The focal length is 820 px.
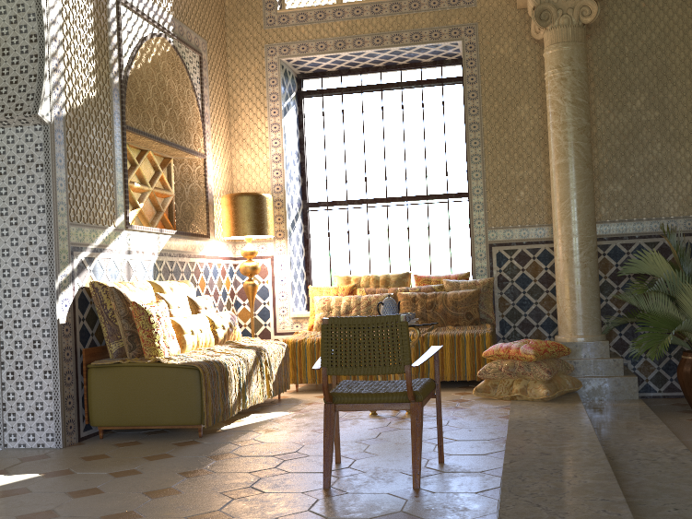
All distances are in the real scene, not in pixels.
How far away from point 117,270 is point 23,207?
4.67 ft

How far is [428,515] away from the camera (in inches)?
195

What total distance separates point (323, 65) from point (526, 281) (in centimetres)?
475

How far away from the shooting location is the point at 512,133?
11885mm

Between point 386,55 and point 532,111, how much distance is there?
248cm

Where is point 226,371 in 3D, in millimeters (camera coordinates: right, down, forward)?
(-1235, 1161, 8457)

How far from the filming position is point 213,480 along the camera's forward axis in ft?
20.3

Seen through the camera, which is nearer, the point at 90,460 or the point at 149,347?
the point at 90,460

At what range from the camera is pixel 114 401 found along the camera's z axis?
8.12 m

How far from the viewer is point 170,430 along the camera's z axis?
8532 millimetres

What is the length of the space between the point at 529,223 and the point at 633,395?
291 centimetres

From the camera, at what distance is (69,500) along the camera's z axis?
19.1 feet

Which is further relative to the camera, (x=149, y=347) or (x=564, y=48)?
(x=564, y=48)

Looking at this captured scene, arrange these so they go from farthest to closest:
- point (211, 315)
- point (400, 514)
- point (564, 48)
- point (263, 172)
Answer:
point (263, 172)
point (564, 48)
point (211, 315)
point (400, 514)

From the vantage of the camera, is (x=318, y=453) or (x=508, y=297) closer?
(x=318, y=453)

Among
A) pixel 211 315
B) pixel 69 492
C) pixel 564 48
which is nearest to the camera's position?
pixel 69 492

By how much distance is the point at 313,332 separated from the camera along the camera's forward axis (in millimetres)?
11593

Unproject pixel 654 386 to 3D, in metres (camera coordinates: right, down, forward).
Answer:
(4.37, 1.80, 11.38)

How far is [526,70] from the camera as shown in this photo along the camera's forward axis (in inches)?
467

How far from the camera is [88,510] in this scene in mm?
5517

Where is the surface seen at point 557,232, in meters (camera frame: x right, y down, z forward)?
(2.86, -0.36, 10.93)

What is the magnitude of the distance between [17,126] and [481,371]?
5.72 metres

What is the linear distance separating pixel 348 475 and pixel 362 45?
26.1 ft
